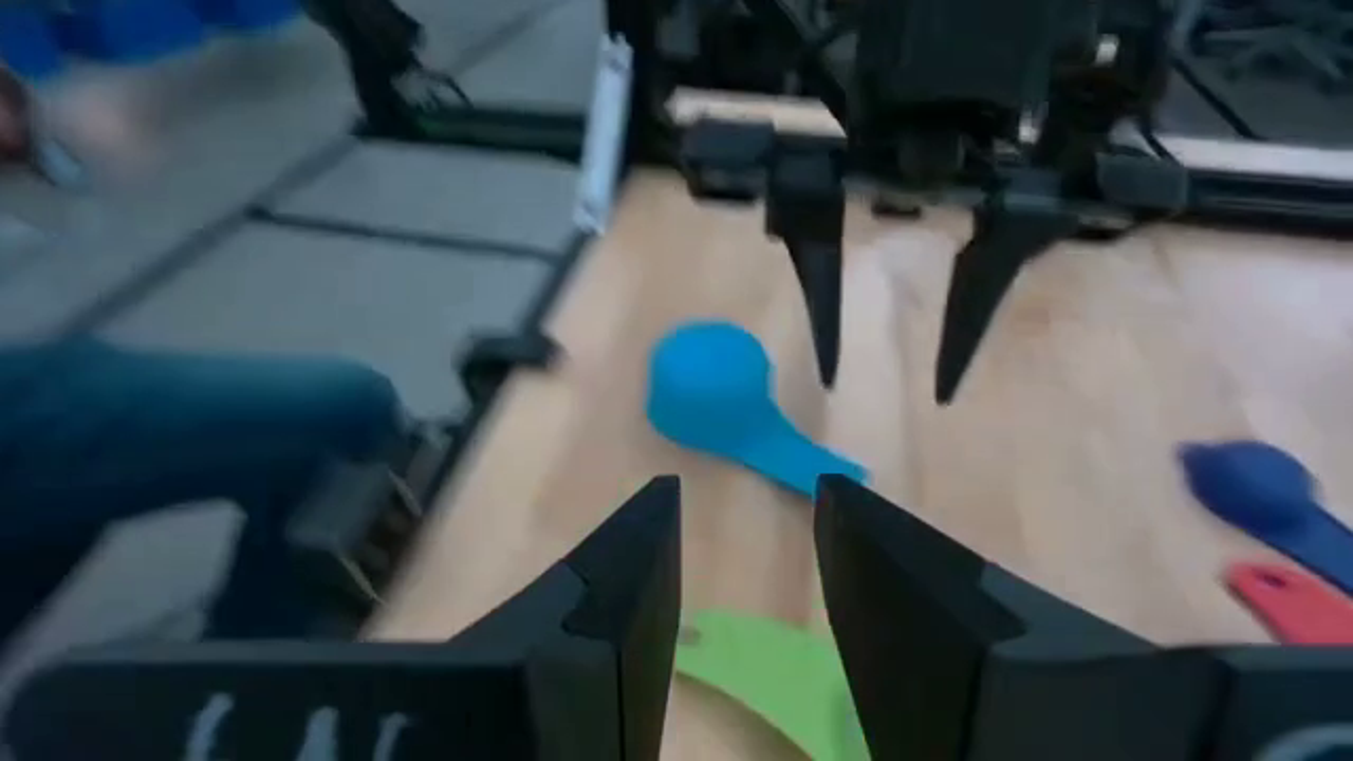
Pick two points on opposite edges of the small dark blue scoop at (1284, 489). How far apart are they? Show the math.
Physical span ≈ 4.1 cm
Opposite edges: (1256, 537), (1300, 464)
Apparent span = sqrt((1300 - 1256)^2 + (537 - 464)^2) = 85 px
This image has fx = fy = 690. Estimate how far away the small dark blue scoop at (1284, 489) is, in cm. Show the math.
Depth = focal length * physical span / apparent span = 690 * 4.1 / 85 = 33.3 cm
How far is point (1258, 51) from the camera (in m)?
3.05
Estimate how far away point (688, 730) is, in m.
0.26
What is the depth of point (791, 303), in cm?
46.3
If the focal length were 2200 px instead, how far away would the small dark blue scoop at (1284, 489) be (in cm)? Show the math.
Depth = focal length * physical span / apparent span = 2200 * 4.1 / 85 = 106.1 cm
